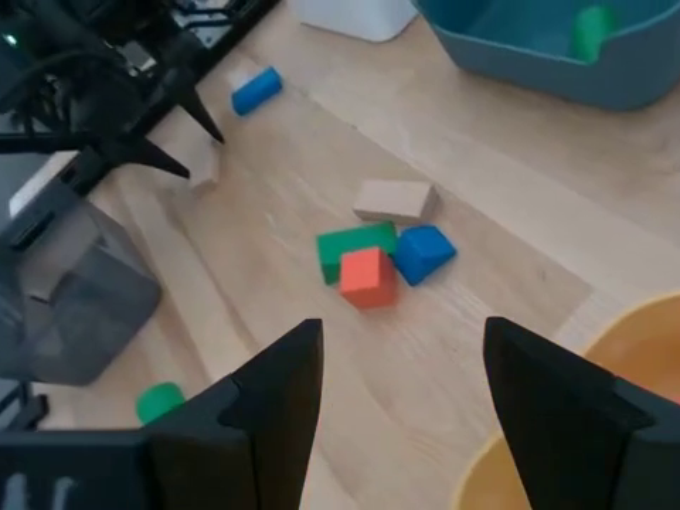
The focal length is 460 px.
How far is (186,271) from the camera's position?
1.472 feet

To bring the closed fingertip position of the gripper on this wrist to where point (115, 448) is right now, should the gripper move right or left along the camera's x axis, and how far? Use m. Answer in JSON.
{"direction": "left", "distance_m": 0.032}

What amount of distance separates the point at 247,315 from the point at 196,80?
0.387 metres

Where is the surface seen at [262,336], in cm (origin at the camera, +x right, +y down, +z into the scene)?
(-6.0, 6.4, 36.4)

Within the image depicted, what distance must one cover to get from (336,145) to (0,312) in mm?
376

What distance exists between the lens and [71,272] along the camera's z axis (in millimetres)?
548

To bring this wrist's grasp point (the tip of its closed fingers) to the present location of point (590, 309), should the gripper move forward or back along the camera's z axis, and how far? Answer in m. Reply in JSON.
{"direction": "forward", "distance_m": 0.143}

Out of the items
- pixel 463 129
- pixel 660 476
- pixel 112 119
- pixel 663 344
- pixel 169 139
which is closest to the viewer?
pixel 660 476

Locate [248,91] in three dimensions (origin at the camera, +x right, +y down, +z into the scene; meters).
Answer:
(-0.100, -0.181, 0.512)

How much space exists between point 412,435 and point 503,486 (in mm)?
84

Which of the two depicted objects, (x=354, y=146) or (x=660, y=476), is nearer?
(x=660, y=476)

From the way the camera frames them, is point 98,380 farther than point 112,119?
Yes

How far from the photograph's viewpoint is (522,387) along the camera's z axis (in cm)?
8.3

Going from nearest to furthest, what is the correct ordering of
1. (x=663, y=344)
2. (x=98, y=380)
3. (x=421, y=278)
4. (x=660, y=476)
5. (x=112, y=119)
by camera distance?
(x=660, y=476), (x=663, y=344), (x=421, y=278), (x=112, y=119), (x=98, y=380)

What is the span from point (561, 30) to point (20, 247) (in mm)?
583

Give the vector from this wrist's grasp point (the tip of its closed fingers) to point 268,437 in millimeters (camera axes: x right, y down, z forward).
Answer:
(-25, 6, -45)

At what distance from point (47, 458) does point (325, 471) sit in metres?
0.279

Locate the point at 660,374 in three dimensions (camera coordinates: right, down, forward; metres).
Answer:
(0.147, 0.055, 0.203)

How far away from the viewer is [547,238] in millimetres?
283

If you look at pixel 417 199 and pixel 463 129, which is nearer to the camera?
pixel 417 199

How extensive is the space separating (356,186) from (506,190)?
0.416ft

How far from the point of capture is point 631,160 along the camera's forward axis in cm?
27.8

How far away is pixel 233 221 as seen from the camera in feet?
1.468

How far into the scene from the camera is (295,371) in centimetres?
7.7

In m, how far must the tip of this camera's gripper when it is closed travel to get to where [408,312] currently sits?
0.204

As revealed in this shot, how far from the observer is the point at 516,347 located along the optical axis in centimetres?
8.5

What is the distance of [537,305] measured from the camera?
268 mm
